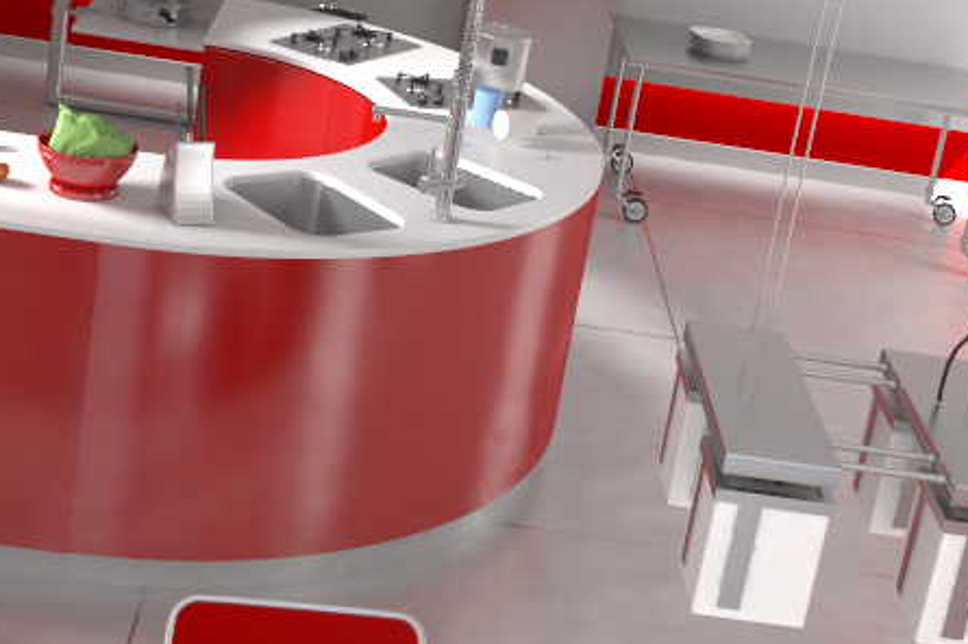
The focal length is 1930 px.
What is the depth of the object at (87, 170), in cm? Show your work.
Opposite edges: (39, 150), (135, 159)
Physical size: about 22.2 cm
Size in the image = sqrt((135 - 39)^2 + (159 - 150)^2) = 96 px
Depth = focal length * physical size / size in the image = 1930 * 22.2 / 96 = 446.3 cm
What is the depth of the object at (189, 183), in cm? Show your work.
Opposite edges: (185, 141), (185, 225)
Physical size: about 19.0 cm
Size in the image = 225 - 141 = 84 px
Depth = focal length * physical size / size in the image = 1930 * 19.0 / 84 = 436.5 cm
